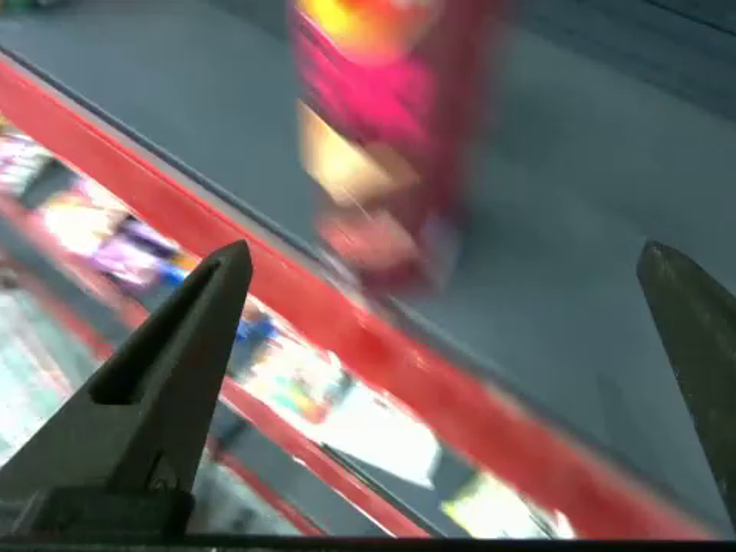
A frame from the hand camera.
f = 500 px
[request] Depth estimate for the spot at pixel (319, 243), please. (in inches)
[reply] ~10.7 inches
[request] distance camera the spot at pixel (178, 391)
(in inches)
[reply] ~3.5 inches
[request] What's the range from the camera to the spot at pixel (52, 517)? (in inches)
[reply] ~2.5 inches
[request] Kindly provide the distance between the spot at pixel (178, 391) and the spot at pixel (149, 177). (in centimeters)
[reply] ~25.0 centimeters
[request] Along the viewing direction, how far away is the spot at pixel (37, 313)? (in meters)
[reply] ~1.233 meters
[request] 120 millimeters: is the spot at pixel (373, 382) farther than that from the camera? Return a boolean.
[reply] True
